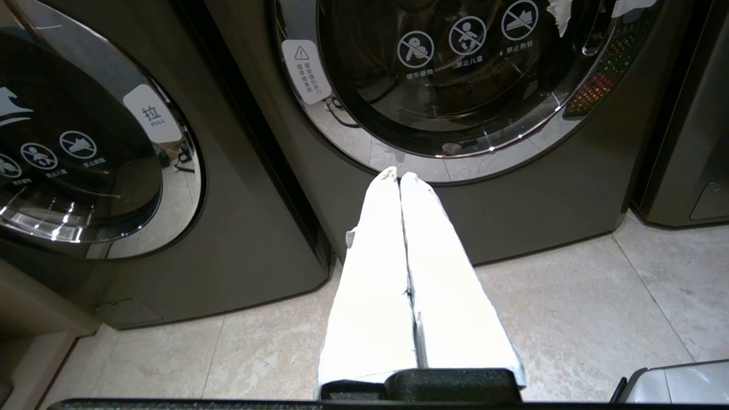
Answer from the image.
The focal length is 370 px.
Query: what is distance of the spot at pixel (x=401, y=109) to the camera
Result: 61.1 cm
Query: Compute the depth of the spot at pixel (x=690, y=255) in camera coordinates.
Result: 81.0 cm
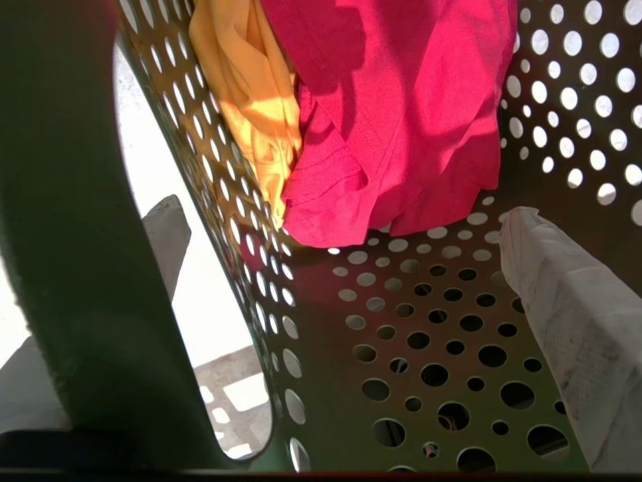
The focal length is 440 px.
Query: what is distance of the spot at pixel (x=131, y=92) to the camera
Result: 39.0 cm
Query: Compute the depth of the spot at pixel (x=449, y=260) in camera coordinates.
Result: 29.0 cm
